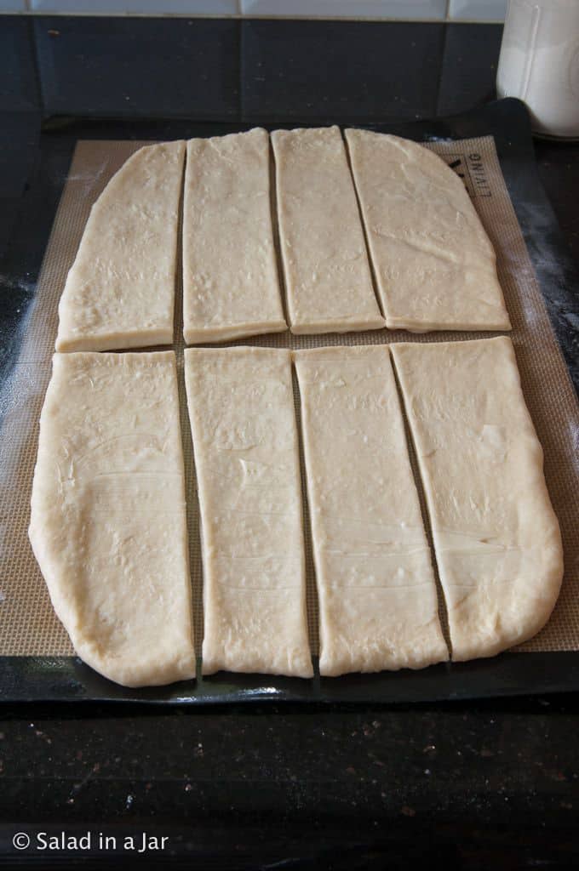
Would you say the spot at pixel 46,332 or the spot at pixel 226,697 is farther from the camera?
Options: the spot at pixel 46,332 | the spot at pixel 226,697
the spot at pixel 46,332
The spot at pixel 226,697 from the rolled out dough @ 116,515, distance?
Options: 6.0cm | 11.8cm
11.8cm
Quick sanity check: the rolled out dough @ 116,515 more than 30cm out from the camera?
Options: Yes | No
Yes
I'm wondering how far the spot at pixel 425,297 is from the spot at pixel 34,323.
Options: 12.2cm | 98.9cm | 49.3cm | 24.6cm
24.6cm
